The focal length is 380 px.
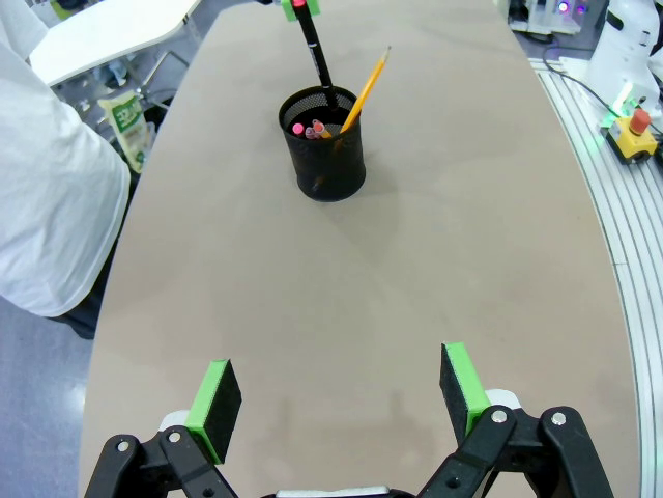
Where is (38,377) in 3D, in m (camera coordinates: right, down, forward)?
(-1.449, 0.598, 1.372)

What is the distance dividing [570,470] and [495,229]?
13.68 inches

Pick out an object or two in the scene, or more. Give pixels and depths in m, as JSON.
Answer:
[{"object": "yellow pencil", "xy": [366, 91], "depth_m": 0.330}, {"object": "pinkish-red pen", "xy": [298, 129], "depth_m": 0.356}]

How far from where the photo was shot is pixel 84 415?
13.33 inches

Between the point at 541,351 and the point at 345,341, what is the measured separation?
0.19 meters

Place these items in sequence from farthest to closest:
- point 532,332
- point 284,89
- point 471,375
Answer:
point 284,89 > point 532,332 > point 471,375

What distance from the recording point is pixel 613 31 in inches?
19.14

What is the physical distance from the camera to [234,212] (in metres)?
0.43

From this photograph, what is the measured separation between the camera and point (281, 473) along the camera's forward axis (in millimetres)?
300

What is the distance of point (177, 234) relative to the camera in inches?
16.95

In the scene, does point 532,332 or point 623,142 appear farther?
point 623,142

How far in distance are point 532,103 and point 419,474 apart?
50.0cm

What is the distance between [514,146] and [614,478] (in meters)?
0.41

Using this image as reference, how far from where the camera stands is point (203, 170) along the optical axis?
472 millimetres

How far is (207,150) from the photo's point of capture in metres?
0.49

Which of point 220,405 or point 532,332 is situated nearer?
point 220,405

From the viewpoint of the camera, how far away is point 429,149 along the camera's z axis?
1.453ft

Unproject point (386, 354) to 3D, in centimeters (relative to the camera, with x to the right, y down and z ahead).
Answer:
(5.0, 9.2, 34.0)
